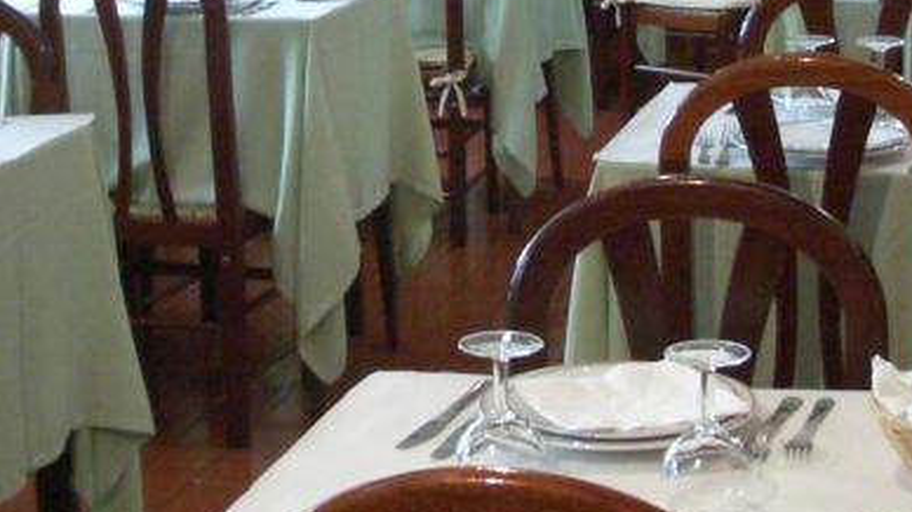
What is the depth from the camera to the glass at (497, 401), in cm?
219.7
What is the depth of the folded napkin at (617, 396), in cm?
214.5
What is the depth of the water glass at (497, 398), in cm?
219.7
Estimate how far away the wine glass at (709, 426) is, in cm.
217.2
